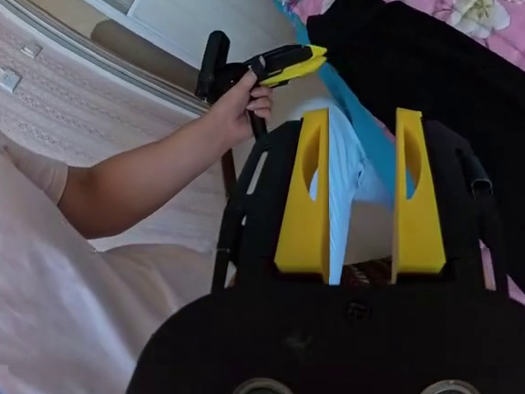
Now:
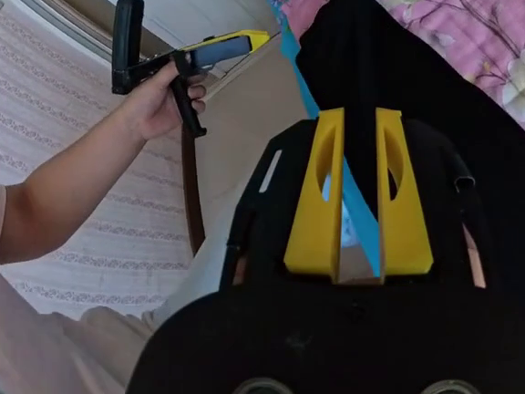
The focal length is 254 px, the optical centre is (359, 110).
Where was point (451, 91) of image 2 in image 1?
[412, 25]
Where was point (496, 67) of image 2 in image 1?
[444, 3]
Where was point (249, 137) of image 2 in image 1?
hidden
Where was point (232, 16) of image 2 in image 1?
[254, 39]
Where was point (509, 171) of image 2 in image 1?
[457, 60]
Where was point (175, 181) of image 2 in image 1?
[218, 192]
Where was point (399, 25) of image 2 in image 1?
out of view
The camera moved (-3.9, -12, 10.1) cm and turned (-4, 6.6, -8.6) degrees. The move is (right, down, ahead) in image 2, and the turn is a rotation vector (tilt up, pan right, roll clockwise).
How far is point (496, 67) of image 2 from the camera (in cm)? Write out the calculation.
Same point in image 1: (444, 3)
Lens distortion: too large to triangulate
Estimated depth ≈ 25.7 cm
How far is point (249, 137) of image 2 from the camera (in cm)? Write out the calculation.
Same point in image 1: hidden, so can't triangulate
Estimated depth ≈ 116.1 cm
